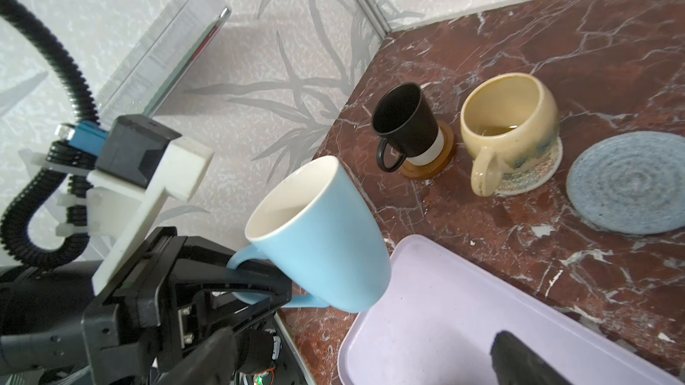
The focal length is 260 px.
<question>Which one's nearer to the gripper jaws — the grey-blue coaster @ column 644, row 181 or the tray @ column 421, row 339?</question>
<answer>the tray</answer>
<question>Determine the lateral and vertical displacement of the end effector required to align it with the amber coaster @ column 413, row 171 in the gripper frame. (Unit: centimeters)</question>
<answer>right 9.8 cm; down 8.2 cm</answer>
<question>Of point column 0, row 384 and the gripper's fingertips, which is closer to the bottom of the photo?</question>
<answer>point column 0, row 384</answer>
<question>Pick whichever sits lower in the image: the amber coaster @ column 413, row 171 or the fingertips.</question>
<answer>the fingertips</answer>
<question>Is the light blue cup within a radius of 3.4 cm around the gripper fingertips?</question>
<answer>no</answer>
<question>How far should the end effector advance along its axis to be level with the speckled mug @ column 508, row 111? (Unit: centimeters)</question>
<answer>around 28.3 cm</answer>
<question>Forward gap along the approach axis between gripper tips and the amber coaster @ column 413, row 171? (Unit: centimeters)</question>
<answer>around 35.3 cm</answer>
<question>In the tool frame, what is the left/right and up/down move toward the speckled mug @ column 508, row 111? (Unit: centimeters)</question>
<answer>right 19.9 cm; up 2.6 cm</answer>
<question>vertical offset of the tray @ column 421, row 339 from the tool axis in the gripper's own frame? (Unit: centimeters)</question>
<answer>down 21.4 cm</answer>
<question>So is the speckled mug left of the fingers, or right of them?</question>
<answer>right</answer>
